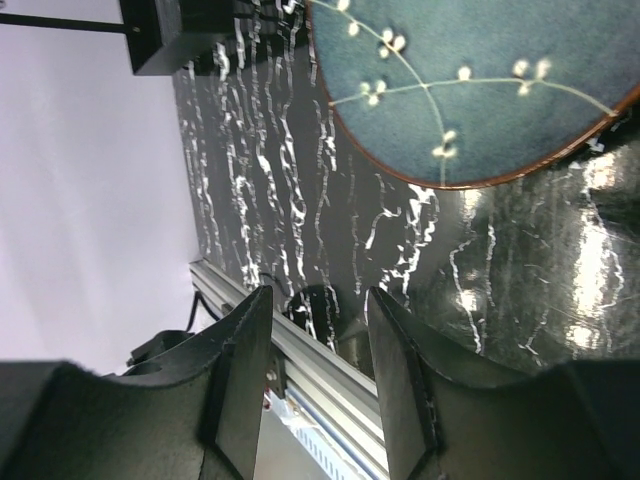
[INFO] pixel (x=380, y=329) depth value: 11.8 centimeters
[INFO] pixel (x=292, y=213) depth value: 38.6 centimeters
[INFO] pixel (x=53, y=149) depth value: 63.4 centimeters
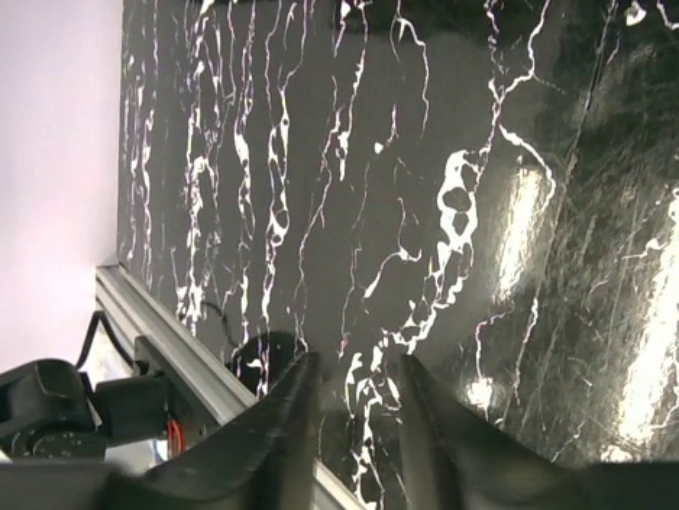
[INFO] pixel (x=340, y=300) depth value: 32.9 centimeters
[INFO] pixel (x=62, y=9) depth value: 68.1 centimeters
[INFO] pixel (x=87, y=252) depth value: 77.1 centimeters
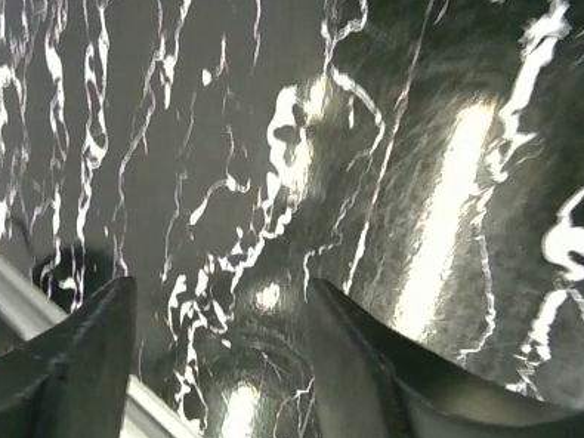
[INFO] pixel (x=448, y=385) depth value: 8.2 centimeters
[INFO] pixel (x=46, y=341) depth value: 9.5 centimeters
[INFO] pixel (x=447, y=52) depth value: 22.3 centimeters
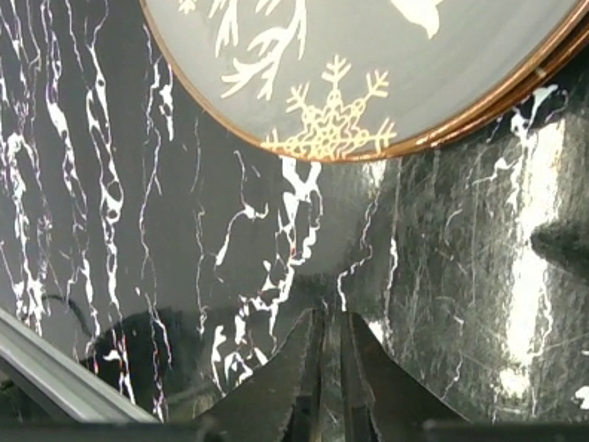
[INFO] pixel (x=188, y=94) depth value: 28.7 centimeters
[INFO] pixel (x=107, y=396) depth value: 40.5 centimeters
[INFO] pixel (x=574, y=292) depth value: 16.6 centimeters
